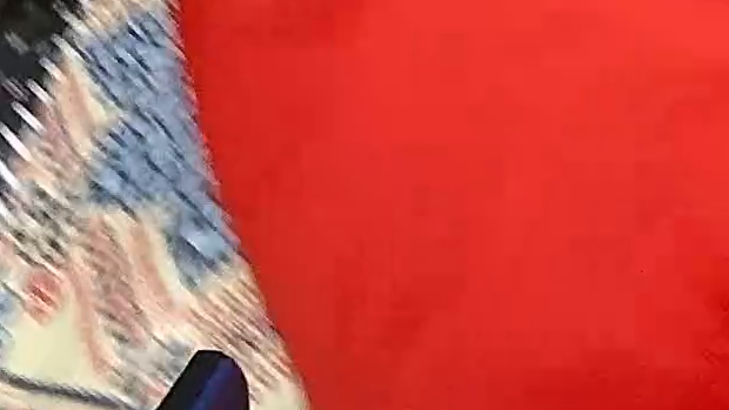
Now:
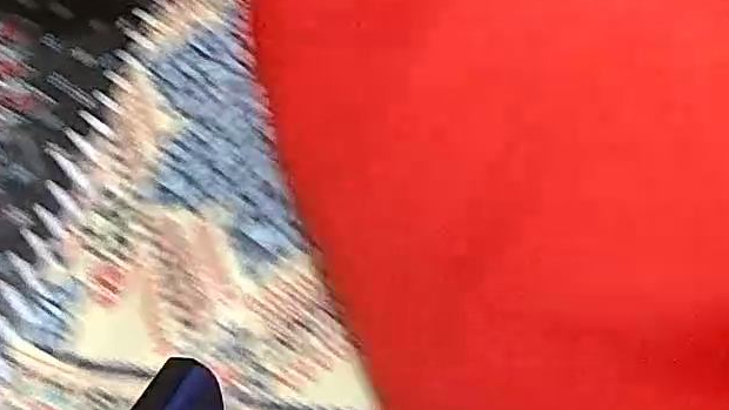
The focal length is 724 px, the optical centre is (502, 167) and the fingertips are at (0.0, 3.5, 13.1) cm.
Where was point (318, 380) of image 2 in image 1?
[262, 401]
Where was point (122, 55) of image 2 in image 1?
[57, 41]
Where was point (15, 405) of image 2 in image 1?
out of view
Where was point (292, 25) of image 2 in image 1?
[235, 3]
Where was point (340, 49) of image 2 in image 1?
[287, 30]
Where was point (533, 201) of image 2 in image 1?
[492, 199]
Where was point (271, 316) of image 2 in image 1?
[211, 330]
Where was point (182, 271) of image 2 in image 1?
[118, 280]
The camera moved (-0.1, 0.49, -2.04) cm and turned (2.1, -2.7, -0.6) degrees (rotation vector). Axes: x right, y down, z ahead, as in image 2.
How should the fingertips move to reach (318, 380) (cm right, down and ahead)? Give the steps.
Same point in image 1: (262, 401)
Lens distortion: too large to triangulate
Estimated depth ~ 17.6 cm
Right of the camera ~ -4.7 cm
Down from the camera ~ 5.5 cm
Offset = (right, down, depth) - fingertips = (-4.7, 5.5, 17.6) - (0.0, 3.5, 13.1) = (-4.7, 2.0, 4.5) cm
Between the fingers? no
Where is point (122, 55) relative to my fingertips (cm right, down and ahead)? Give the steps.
Same point in image 1: (57, 41)
Lens distortion: too large to triangulate
Estimated depth ~ 22.6 cm
Right of the camera ~ -13.2 cm
Down from the camera ~ -3.9 cm
Offset = (right, down, depth) - fingertips = (-13.2, -3.9, 22.6) - (0.0, 3.5, 13.1) = (-13.2, -7.4, 9.5) cm
Between the fingers? no
